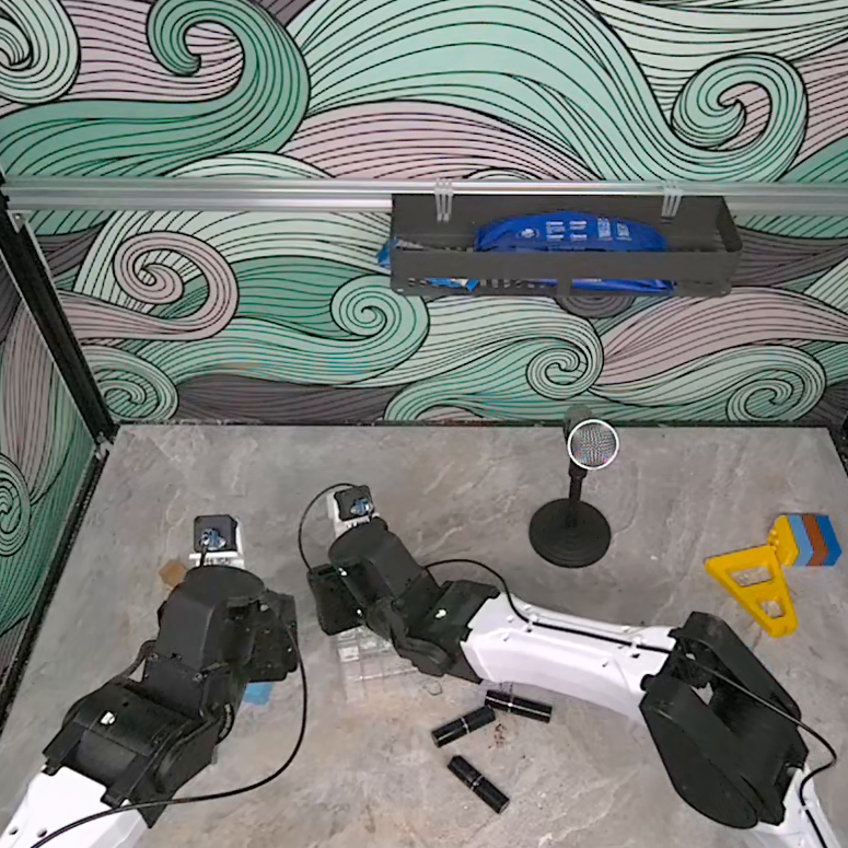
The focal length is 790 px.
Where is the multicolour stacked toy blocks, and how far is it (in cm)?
(815, 541), 106.1 cm
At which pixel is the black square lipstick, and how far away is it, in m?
(498, 801), 0.853 m
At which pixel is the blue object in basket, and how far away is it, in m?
(534, 233), 0.944 m
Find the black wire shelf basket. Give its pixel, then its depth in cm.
(444, 245), 94.6 cm
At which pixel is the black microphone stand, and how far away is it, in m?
(570, 532), 1.092 m
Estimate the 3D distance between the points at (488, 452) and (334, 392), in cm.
25.6
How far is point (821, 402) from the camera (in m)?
1.252
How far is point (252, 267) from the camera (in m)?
1.070
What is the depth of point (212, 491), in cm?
115.5
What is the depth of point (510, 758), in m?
0.899
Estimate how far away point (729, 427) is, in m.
1.262
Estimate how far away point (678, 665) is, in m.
0.567
